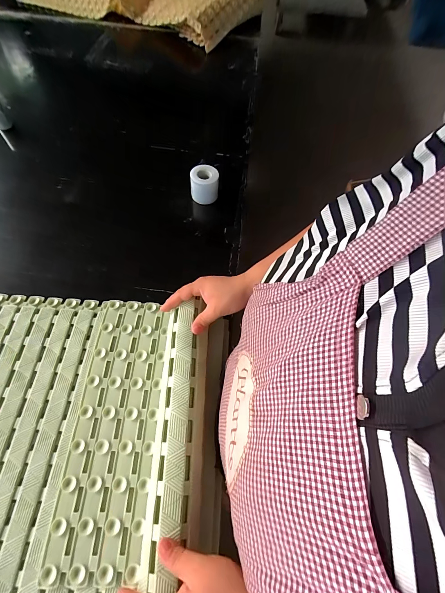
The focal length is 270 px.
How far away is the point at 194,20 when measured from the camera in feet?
3.90

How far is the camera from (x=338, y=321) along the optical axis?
0.668 ft

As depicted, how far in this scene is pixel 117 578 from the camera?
344 mm

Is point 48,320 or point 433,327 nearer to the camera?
point 433,327

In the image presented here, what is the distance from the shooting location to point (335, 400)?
0.602 feet

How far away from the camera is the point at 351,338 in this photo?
0.19m

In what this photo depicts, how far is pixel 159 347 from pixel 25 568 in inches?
12.79

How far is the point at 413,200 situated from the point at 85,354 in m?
0.50

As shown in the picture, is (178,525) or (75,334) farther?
(75,334)

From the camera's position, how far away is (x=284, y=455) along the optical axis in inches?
7.82

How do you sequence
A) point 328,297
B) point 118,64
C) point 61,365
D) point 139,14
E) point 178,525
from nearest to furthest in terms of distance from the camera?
1. point 328,297
2. point 178,525
3. point 61,365
4. point 118,64
5. point 139,14

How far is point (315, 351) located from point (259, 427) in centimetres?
8.3

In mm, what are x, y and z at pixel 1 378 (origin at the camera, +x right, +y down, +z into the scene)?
(-369, 137, 452)

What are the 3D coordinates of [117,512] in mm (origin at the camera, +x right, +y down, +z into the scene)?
(-145, 297, 372)

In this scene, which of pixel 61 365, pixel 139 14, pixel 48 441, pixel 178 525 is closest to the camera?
pixel 178 525

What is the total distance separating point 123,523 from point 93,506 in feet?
0.15

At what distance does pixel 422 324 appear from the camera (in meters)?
0.16

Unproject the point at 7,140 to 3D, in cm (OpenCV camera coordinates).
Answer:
(-67.6, -49.3, 85.3)

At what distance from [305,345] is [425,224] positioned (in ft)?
0.39

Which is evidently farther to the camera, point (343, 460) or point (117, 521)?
point (117, 521)

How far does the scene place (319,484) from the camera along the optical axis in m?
0.17

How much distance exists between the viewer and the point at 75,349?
48.1 centimetres

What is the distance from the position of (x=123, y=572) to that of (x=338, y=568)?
0.34 m
